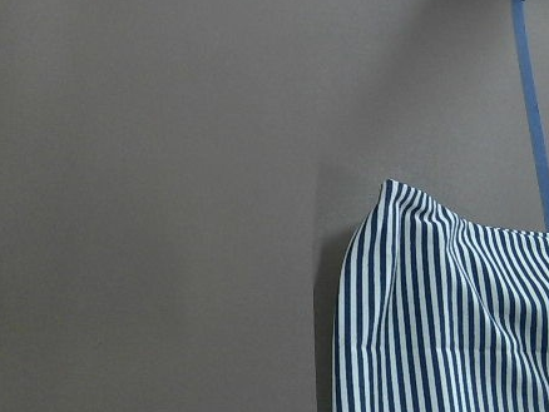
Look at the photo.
<question>Not the pixel distance, the real one: how far is the point at <276, 307> from the point at <414, 296>?
[A] 52 millimeters [B] 76 millimeters [C] 24 millimeters [D] 35 millimeters</question>
<answer>B</answer>
<question>Find the depth of the point at <345, 287>.
[A] 314 millimeters [B] 169 millimeters</question>
<answer>A</answer>
<question>Which of the point at <50, 386> and the point at <93, 153> is at the greater distance from the camera?
[A] the point at <50, 386> [B] the point at <93, 153></question>
<answer>B</answer>
<question>What distance is the point at <360, 307> from the camera at?
[A] 143 millimeters [B] 310 millimeters [C] 66 millimeters</question>
<answer>B</answer>
<question>I'd like the distance from the camera to the point at <414, 296>.
[A] 752 millimeters [B] 316 millimeters [C] 488 millimeters</question>
<answer>B</answer>
<question>what depth is the point at <64, 223> at
[A] 171 millimeters [B] 301 millimeters</question>
<answer>B</answer>
<question>I'd like the distance from the camera to the point at <276, 307>.
[A] 218 millimeters [B] 155 millimeters [C] 435 millimeters [D] 308 millimeters</question>
<answer>D</answer>
